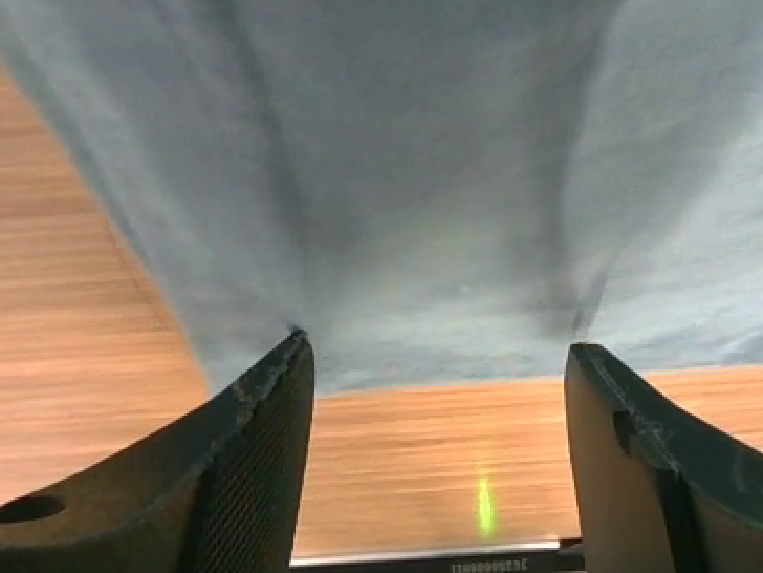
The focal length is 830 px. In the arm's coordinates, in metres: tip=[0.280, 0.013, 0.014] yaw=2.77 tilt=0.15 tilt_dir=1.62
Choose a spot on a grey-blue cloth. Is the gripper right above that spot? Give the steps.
Grey-blue cloth: pixel (453, 59)
Where the gripper would land: (443, 324)
Error right in the picture ~ 0.002 m
Error up in the picture ~ 0.069 m
Picture right, in the arm's axes = (cos(yaw), sin(yaw)) = (cos(2.77), sin(2.77)) = (-0.932, 0.363)
Picture up, in the arm's axes = (-sin(yaw), cos(yaw)) = (-0.363, -0.932)
Move = error right * picture right + error up * picture up = 0.002 * (-0.932, 0.363) + 0.069 * (-0.363, -0.932) = (-0.027, -0.064) m
Goal = tip + move = (0.280, 0.013) + (-0.027, -0.064) = (0.253, -0.051) m
Length of the move = sqrt((-0.027)**2 + (-0.064)**2) = 0.069 m
Lined up (within 0.02 m)? 0.069 >= 0.02, so no
